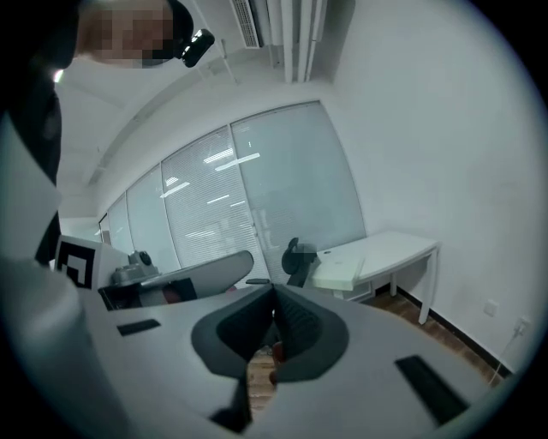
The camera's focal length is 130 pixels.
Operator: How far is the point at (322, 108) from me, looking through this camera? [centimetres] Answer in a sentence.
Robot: The camera sees the point at (322, 108) at a depth of 116.4 cm.
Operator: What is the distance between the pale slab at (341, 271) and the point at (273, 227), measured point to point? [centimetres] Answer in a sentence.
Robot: The vector from the pale slab at (341, 271) to the point at (273, 227) has a length of 77.2 cm.
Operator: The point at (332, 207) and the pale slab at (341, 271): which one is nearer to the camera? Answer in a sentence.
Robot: In the depth comparison of the point at (332, 207) and the pale slab at (341, 271), the closer one is the pale slab at (341, 271).
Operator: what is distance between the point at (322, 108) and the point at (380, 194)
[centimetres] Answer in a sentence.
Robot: The point at (322, 108) and the point at (380, 194) sit about 116.3 cm from each other.
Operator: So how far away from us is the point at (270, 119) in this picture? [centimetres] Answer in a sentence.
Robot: Along the camera's viewing axis, the point at (270, 119) is 121.6 cm out.
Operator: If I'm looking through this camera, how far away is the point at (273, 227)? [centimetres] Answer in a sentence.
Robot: The picture puts the point at (273, 227) at a depth of 127.0 cm.
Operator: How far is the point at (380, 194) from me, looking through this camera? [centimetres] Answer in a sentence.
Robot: The distance from the camera to the point at (380, 194) is 114.2 cm.
